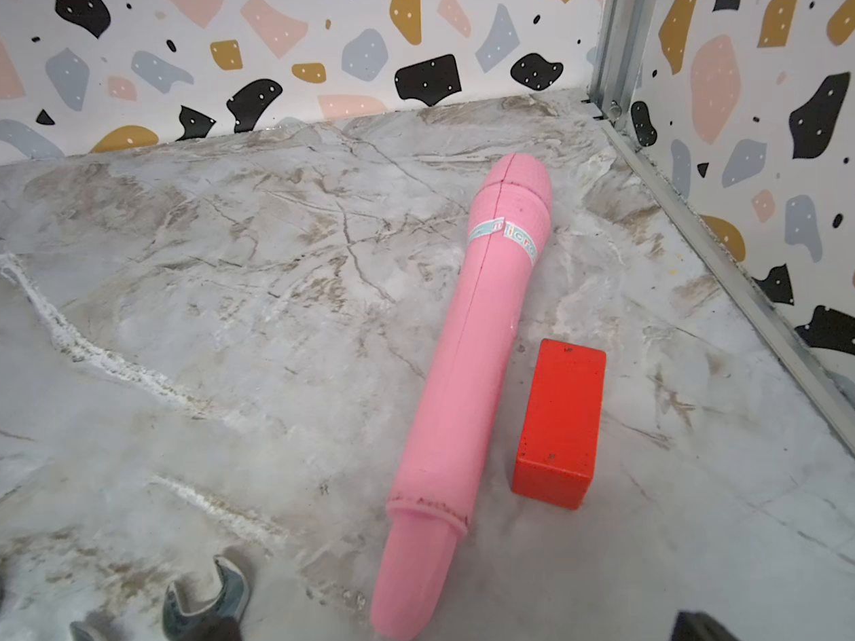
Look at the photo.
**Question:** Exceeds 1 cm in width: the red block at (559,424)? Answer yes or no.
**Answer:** Yes

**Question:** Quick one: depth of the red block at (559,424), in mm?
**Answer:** Roughly 176 mm

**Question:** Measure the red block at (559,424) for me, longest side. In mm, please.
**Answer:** Roughly 62 mm

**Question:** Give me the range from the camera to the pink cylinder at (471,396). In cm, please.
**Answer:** Roughly 17.9 cm

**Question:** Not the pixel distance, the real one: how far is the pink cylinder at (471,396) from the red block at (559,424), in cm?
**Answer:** Roughly 3.5 cm

